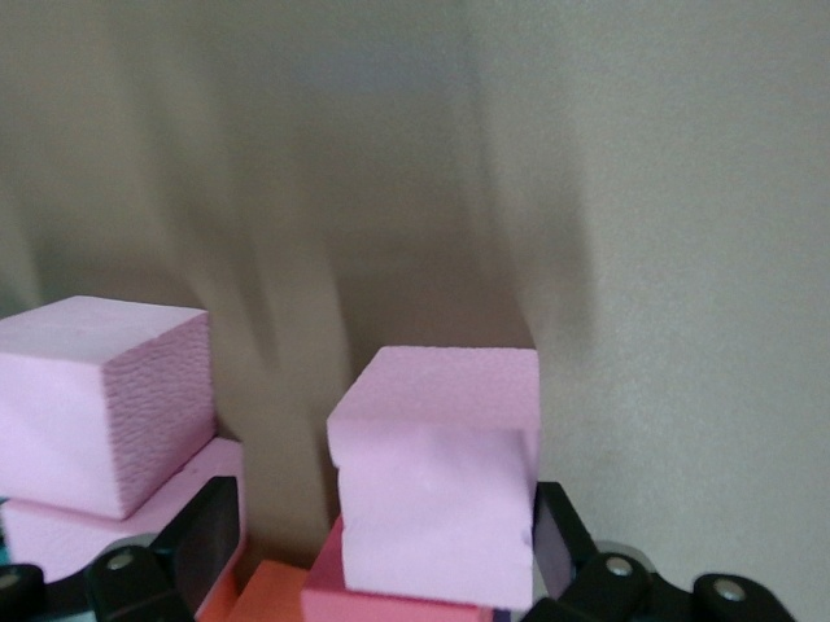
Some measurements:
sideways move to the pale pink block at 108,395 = 8.9 cm to the left
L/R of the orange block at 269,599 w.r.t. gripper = left
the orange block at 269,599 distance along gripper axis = 5.7 cm
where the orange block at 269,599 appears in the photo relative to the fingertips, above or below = below
